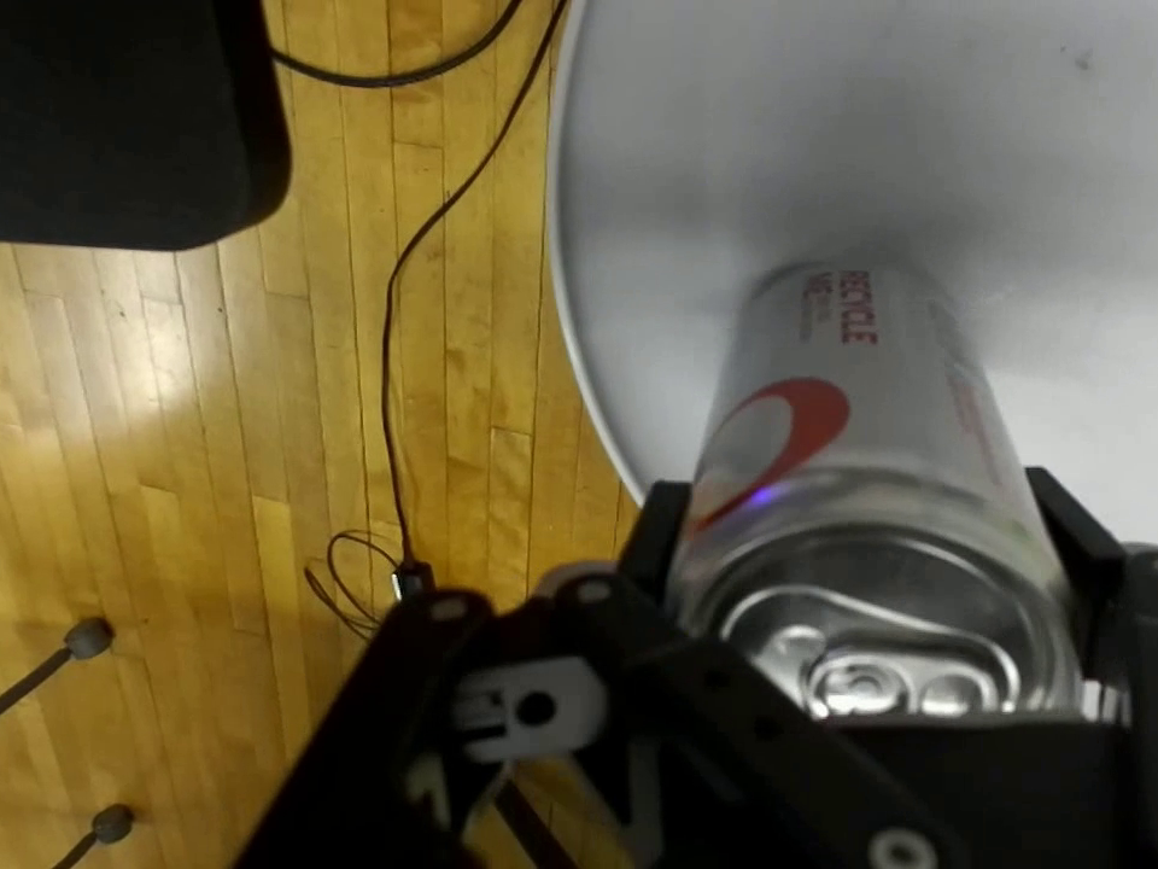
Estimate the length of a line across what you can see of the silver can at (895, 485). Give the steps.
True size: about 5.3 cm
Edge pixels: (692, 491), (1027, 482)
Apparent size = sqrt((1027 - 692)^2 + (491 - 482)^2) = 335 px
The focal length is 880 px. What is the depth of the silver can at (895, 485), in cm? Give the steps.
Distance = focal length * true size / apparent size = 880 * 5.3 / 335 = 13.9 cm
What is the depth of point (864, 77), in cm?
17.6
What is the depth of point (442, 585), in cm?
136.3
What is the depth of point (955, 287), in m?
0.194
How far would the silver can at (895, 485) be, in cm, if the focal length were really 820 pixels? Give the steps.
Distance = focal length * true size / apparent size = 820 * 5.3 / 335 = 13.0 cm
